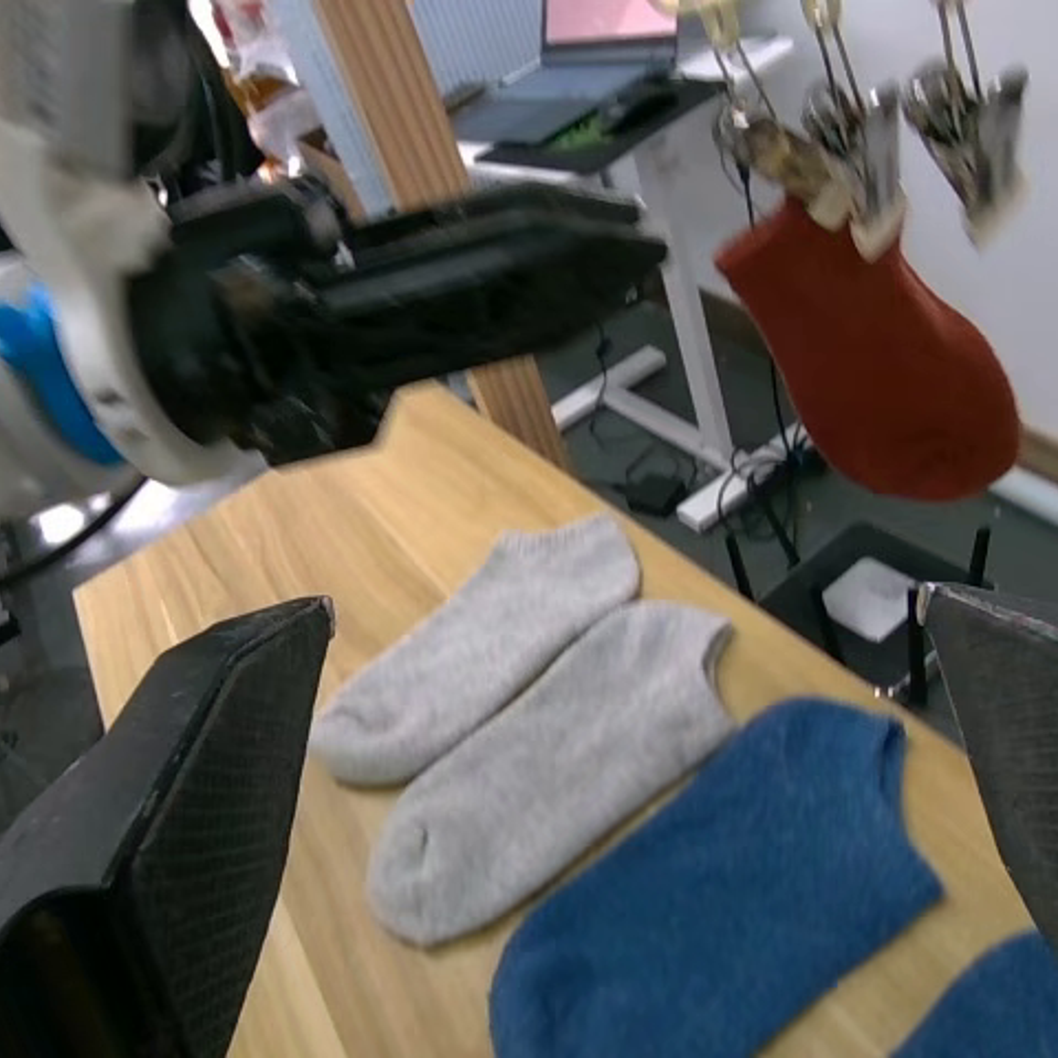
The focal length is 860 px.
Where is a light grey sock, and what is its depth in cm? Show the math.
Position in the image: (627, 710)
Edges: (383, 920), (726, 626)
Apparent span = √((726 - 383)² + (920 - 626)²) = 452 px
Physical span ≈ 18.8 cm
Distance from the camera = focal length × physical span / apparent span = 860 × 18.8 / 452 = 35.8 cm
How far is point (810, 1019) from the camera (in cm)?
26.3
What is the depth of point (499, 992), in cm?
29.0
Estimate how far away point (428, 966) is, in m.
0.32
